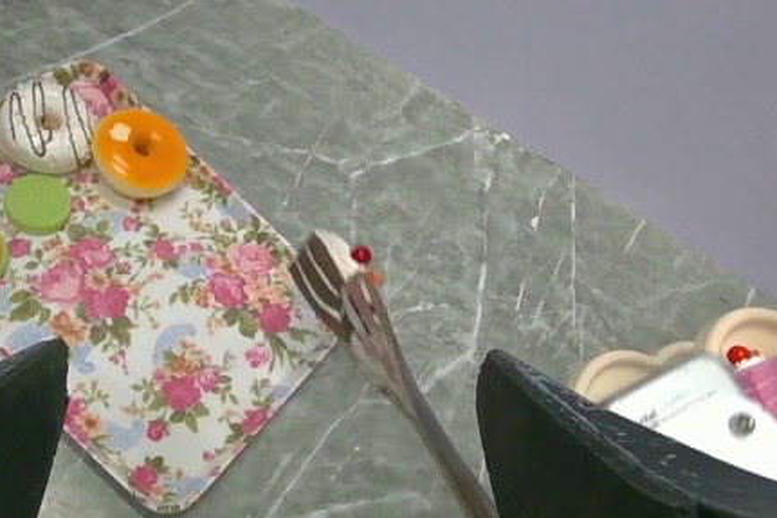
### Is the gap between the gripper fingertips and the orange doughnut at pixel (139, 147) at most 1000 mm, measured in a straight line? (yes/no)
yes

### If the gripper moves 400 mm forward, will its fingertips undershoot the floral tray at pixel (186, 327)? (yes/no)
no

### In this image, should the gripper shift left or right to widen the gap between itself and the floral tray at pixel (186, 327)?
right

### If the robot picked up the orange doughnut at pixel (139, 147), which way would it have to carry it in the image to reach the floral tray at pixel (186, 327), down or up?
down

